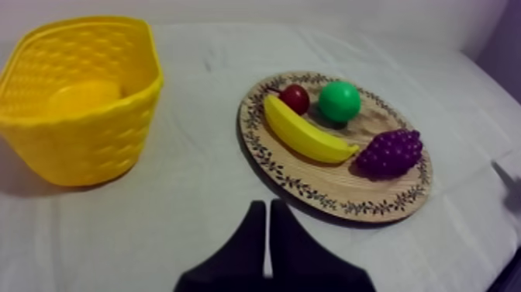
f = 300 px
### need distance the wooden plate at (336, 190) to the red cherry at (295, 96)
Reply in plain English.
The distance of the wooden plate at (336, 190) from the red cherry at (295, 96) is about 5.9 in.

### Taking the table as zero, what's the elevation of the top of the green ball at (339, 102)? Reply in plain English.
Measured up from the table, the highest point of the green ball at (339, 102) is at 2.4 in.

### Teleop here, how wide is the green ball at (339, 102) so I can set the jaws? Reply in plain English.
A grasp on the green ball at (339, 102) requires a jaw opening of about 2.5 in.

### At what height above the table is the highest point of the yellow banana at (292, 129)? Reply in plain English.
The top of the yellow banana at (292, 129) is 1.5 in above the table.

